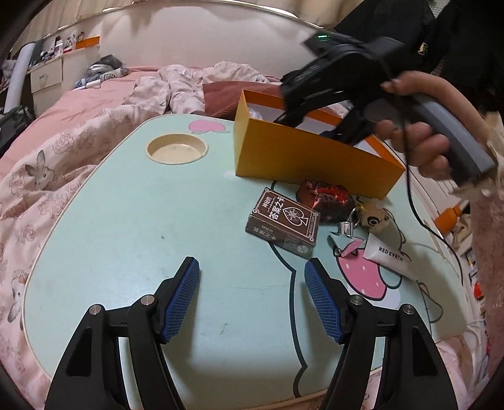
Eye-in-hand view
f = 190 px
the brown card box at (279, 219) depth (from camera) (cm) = 15
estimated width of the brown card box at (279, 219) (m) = 0.05
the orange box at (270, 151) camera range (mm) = 186
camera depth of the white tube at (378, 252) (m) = 0.16
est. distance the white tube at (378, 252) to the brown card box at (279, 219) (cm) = 11
